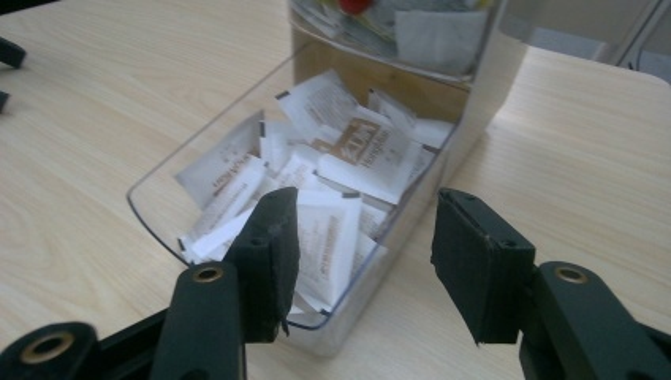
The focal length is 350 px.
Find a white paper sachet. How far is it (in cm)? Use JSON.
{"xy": [369, 162], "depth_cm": 19.6}
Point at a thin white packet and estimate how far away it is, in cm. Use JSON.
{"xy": [317, 105], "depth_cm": 22.7}
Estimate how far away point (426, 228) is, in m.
0.238
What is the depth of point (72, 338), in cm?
5.3
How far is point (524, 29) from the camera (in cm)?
21.3
